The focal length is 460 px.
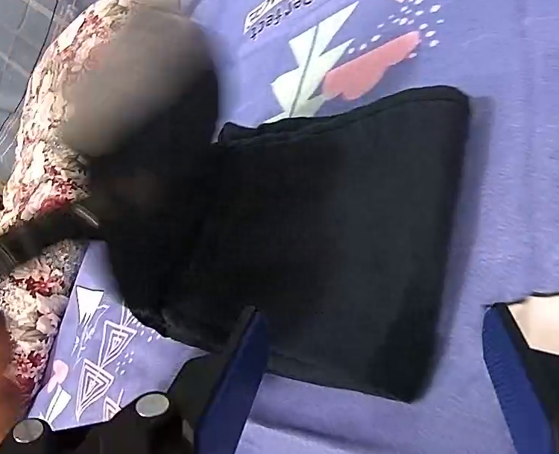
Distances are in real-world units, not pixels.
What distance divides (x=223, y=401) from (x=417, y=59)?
259 mm

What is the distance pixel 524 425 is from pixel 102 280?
23.81 inches

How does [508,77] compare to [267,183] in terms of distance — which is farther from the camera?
[267,183]

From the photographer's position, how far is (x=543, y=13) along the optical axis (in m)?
0.21

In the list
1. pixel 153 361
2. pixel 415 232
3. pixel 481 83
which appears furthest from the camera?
pixel 153 361

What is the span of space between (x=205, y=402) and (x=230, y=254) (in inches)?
7.77

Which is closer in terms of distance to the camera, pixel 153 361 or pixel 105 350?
pixel 153 361

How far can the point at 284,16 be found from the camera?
459mm

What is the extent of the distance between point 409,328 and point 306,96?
0.25 metres

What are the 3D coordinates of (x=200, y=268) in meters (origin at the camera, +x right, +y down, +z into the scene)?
(-0.052, 0.027, 0.300)

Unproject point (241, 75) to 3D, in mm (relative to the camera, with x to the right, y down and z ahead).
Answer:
(-47, -167, 495)

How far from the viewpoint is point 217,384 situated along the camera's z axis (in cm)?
9.2

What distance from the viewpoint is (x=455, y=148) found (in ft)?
0.64

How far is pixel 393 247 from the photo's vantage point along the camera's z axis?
195mm

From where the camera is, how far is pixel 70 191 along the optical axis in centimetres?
65.7

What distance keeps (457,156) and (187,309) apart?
19.3cm

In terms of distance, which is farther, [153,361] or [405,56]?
[153,361]

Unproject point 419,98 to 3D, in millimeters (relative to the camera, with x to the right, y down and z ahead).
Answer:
(68, -63, 213)

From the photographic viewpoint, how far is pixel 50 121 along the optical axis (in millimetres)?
763

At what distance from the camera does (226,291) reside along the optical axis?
27.3 cm

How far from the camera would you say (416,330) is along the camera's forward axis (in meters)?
0.18

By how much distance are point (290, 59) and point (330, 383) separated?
0.32m

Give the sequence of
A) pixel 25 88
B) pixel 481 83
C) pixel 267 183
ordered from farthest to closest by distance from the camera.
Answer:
1. pixel 25 88
2. pixel 267 183
3. pixel 481 83
